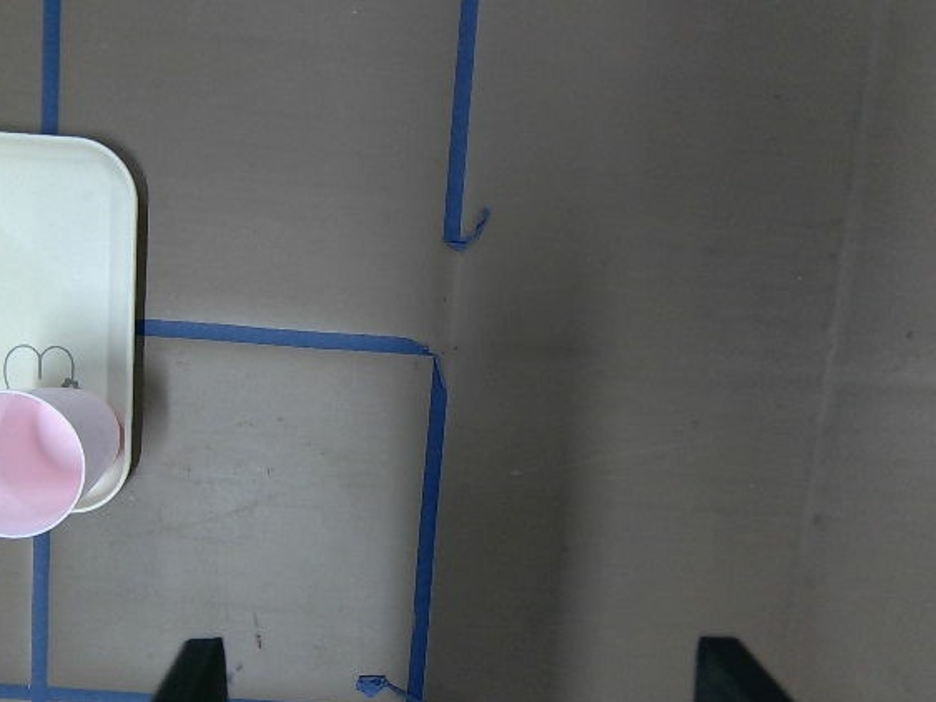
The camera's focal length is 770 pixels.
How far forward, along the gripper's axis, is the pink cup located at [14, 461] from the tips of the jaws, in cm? ~28.0 cm
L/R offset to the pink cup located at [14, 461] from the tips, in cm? 24.1 cm left
